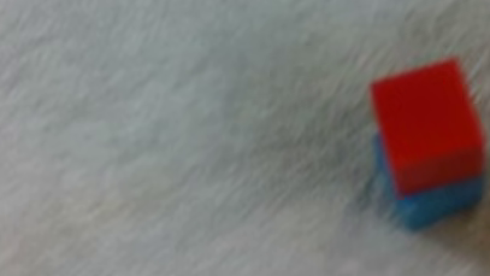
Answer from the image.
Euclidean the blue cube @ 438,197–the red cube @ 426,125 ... 1.6 in
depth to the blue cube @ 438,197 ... 13.2 in
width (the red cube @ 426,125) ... 1.7 in
